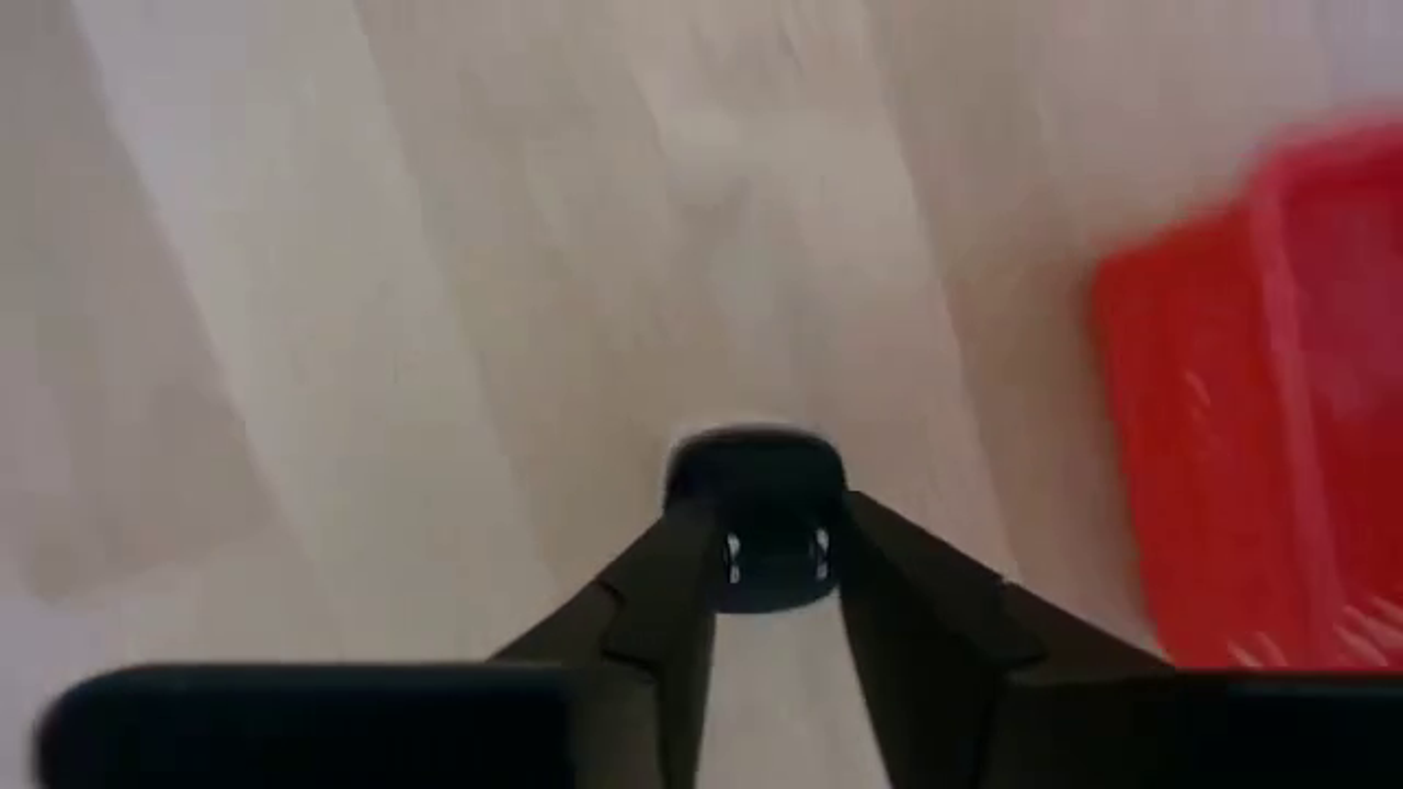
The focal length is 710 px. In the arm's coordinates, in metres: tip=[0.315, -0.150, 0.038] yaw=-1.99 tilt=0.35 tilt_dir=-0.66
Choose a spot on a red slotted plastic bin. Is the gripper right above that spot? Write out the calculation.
Red slotted plastic bin: at (1250, 307)
Where the gripper would land: (777, 521)
Offset right in the image ≈ 0.064 m
Offset up in the image ≈ 0.032 m
Image right, in the arm's axes = (cos(yaw), sin(yaw)) = (cos(-1.99), sin(-1.99)) = (-0.407, -0.913)
Image up, in the arm's axes = (-sin(yaw), cos(yaw)) = (0.913, -0.407)
Move = offset right × image right + offset up × image up = 0.064 × (-0.407, -0.913) + 0.032 × (0.913, -0.407) = (0.003, -0.071) m
Target = tip + move = (0.315, -0.150) + (0.003, -0.071) = (0.318, -0.221) m
Distance to move = √(0.003² + (-0.071)²) = 0.071 m
Lined up (within 0.02 m)? 0.071 ≥ 0.02, so no
